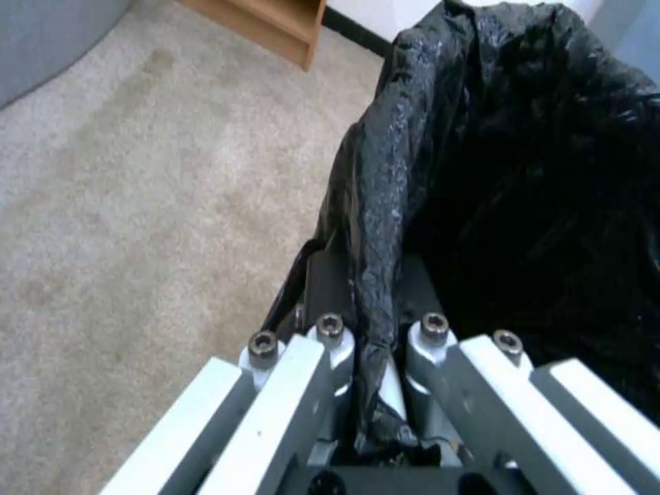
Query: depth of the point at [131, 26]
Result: 71 cm.
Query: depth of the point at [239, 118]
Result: 68 cm.
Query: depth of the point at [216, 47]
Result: 80 cm.
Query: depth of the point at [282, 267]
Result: 52 cm.
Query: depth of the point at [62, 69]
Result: 55 cm.
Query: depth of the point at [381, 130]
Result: 11 cm.
